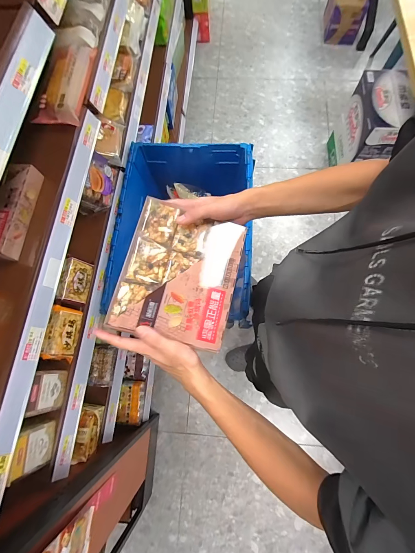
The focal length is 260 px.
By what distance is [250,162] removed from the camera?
2.758 feet

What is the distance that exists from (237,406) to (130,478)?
3.432ft

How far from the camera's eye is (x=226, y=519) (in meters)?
1.221

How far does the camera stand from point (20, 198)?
541mm

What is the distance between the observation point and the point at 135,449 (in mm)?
1191

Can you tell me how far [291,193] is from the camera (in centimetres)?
42.7

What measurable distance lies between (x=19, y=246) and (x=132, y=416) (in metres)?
0.906

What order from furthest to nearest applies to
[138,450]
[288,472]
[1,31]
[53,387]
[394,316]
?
[138,450] > [53,387] > [1,31] > [288,472] > [394,316]

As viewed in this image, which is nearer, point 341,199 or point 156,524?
point 341,199

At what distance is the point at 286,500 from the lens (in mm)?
344

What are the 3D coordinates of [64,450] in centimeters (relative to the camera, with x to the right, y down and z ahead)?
(-36.1, 43.9, 66.1)

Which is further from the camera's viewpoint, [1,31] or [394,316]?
[1,31]

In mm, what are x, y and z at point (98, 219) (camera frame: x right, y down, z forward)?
(-345, -181, 830)

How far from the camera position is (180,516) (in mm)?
1246

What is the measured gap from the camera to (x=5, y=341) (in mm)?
546

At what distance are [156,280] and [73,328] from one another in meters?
0.420

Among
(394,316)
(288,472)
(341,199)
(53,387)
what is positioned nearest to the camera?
(394,316)

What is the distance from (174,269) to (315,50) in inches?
103.11

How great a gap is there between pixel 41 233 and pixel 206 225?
1.394 feet

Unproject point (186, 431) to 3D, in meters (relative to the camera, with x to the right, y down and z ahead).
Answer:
(-0.107, 0.798, 1.351)

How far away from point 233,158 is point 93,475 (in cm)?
104.6

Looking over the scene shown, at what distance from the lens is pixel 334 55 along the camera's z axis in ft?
6.965

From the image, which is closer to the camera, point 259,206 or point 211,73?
point 259,206
